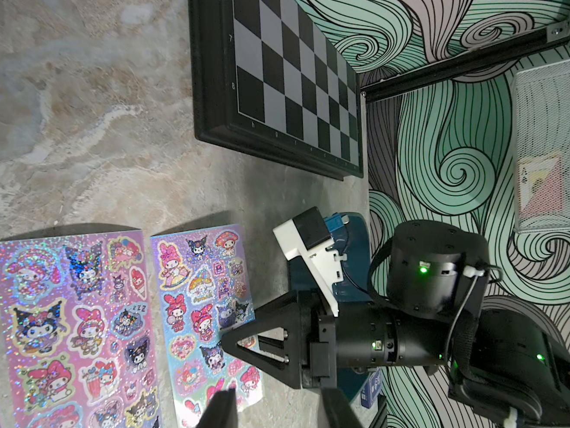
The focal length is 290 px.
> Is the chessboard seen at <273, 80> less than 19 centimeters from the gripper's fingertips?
nope
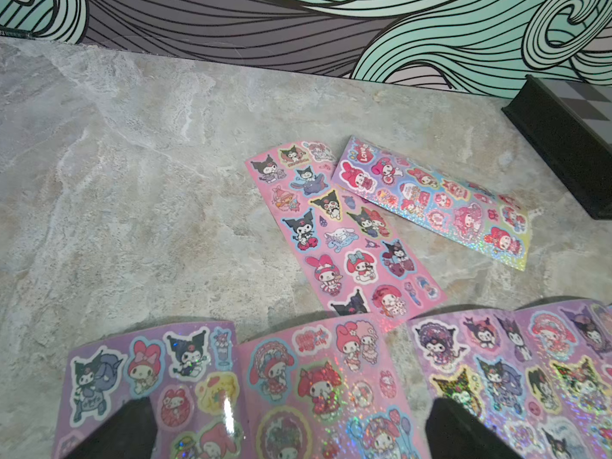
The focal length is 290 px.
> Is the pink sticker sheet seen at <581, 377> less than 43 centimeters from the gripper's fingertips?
yep
